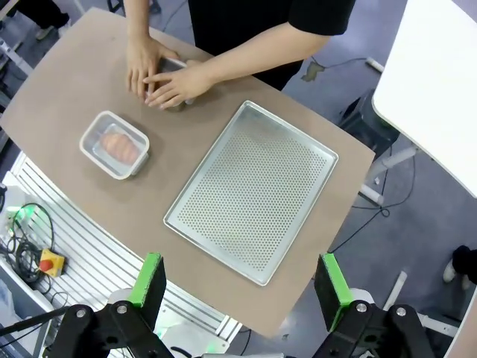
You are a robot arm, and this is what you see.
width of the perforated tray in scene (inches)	12
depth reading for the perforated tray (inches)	27
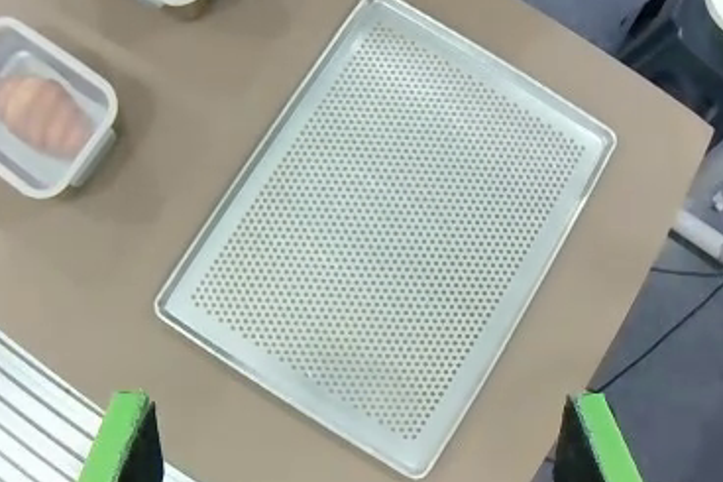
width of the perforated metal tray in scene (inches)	12
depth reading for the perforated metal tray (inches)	27
